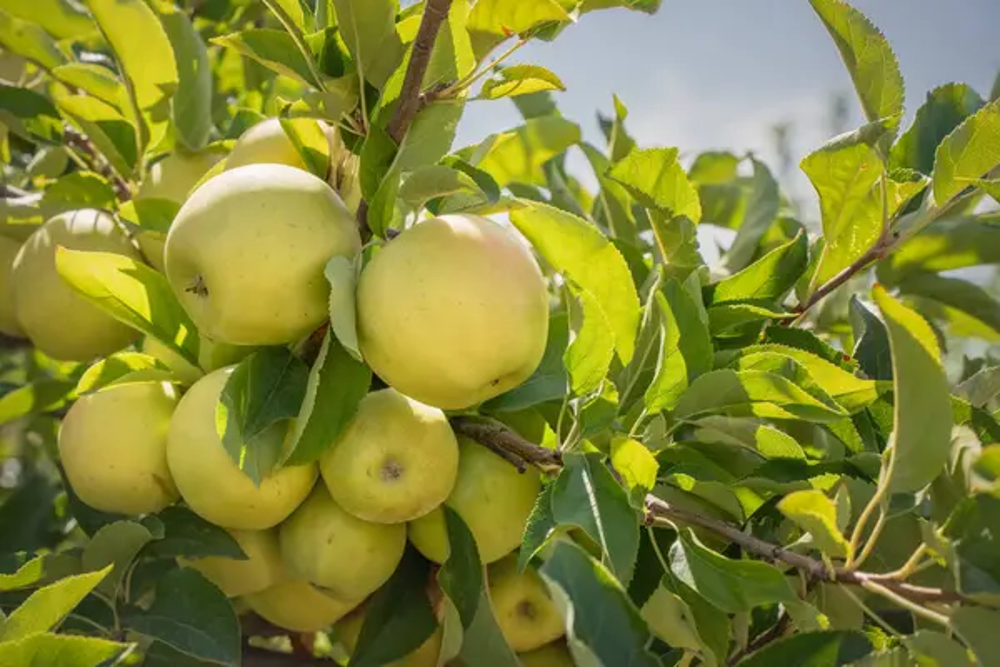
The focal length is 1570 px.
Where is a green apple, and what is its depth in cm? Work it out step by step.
Pixel: (259, 254)
Opposite edges: (194, 320), (325, 184)
Span in the image = √((325 - 194)² + (320 - 184)²) = 189 px
Actual span ≈ 7.5 cm
Depth = focal length × actual span / span in the image = 1570 × 7.5 / 189 = 62.3 cm
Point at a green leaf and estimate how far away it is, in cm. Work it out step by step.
Pixel: (915, 397)
Opposite edges: (882, 287), (925, 486)
Span in the image = √((925 - 882)² + (486 - 287)²) = 204 px
Actual span ≈ 7.2 cm
Depth = focal length × actual span / span in the image = 1570 × 7.2 / 204 = 55.4 cm
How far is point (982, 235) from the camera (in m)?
0.811
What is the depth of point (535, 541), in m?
0.589
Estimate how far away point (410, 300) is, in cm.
60.5
